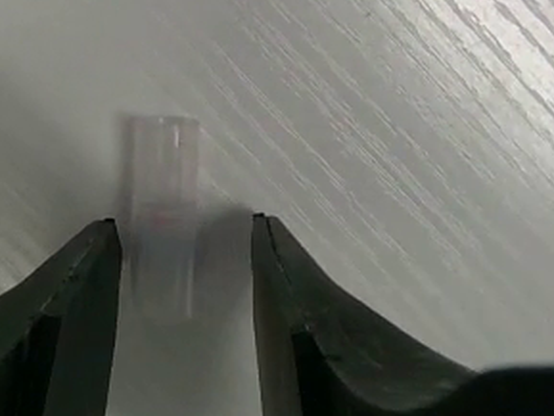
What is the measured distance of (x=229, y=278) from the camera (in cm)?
15.5

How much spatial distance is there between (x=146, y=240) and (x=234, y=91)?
3.4 centimetres

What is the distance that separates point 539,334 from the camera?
0.549 ft

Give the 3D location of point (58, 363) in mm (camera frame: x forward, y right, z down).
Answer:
(92, -27, 19)

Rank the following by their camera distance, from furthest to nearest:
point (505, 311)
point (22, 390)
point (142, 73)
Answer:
point (505, 311)
point (142, 73)
point (22, 390)

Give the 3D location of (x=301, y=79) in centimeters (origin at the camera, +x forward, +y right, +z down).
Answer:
(14.7, 0.5, -2.5)

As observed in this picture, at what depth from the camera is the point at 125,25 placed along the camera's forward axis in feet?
0.46

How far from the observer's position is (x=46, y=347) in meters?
0.09

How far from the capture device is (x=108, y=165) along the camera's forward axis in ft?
0.48

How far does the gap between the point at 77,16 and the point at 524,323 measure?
0.11 meters

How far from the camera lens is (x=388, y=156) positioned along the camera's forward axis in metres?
0.15

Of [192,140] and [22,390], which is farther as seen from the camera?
[192,140]

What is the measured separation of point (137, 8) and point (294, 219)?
52 millimetres

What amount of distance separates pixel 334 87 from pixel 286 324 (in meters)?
0.07

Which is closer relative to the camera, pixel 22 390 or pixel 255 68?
pixel 22 390

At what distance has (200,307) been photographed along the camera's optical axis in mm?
156

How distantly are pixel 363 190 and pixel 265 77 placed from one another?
0.099 feet

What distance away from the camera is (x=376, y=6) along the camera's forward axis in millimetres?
146

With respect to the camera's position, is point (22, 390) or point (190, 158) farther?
point (190, 158)

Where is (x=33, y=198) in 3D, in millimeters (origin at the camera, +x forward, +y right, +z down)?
(146, -48, -2)

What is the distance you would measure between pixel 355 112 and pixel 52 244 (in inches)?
2.57

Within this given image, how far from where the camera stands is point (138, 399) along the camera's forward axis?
6.24 inches

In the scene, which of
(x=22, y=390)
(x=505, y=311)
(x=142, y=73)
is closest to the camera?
(x=22, y=390)
